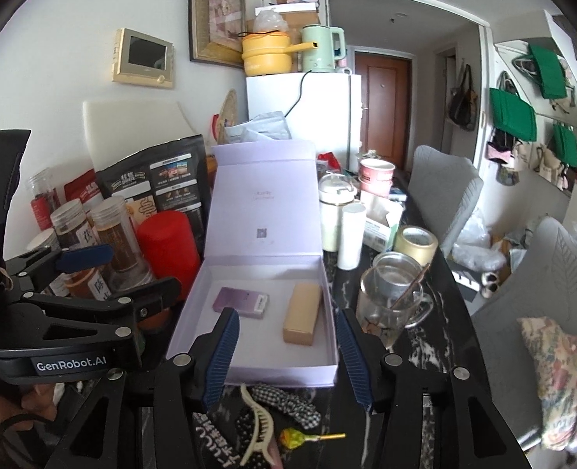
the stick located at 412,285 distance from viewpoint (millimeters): 293
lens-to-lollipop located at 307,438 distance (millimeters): 203
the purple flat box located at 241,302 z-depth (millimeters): 389
